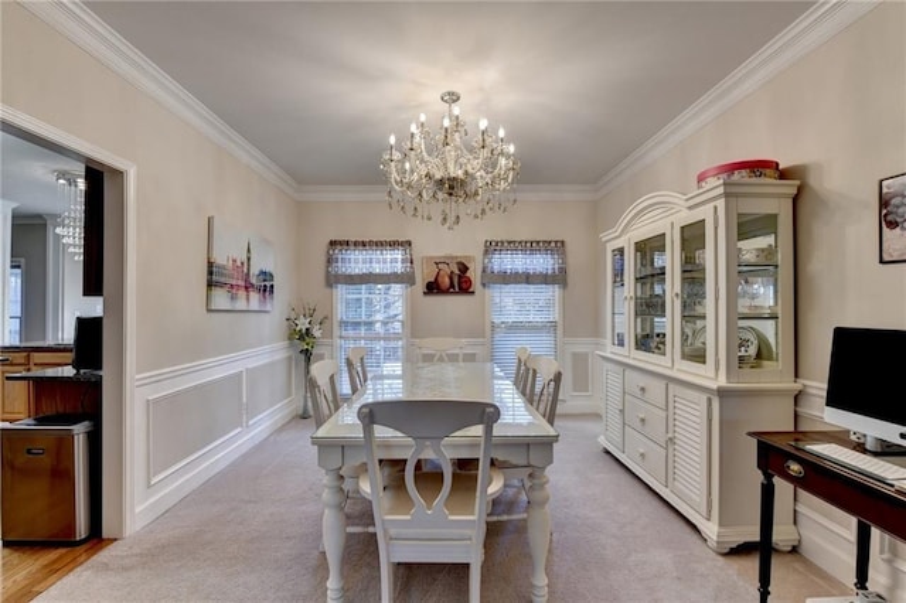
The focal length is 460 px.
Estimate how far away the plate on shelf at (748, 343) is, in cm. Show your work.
Edges: (748, 325), (748, 361)
Physical size ≈ 19.8 cm
Size in pixels = 361 − 325 = 36 px
Depth = focal length × physical size / size in pixels = 460 × 19.8 / 36 = 253.0 cm
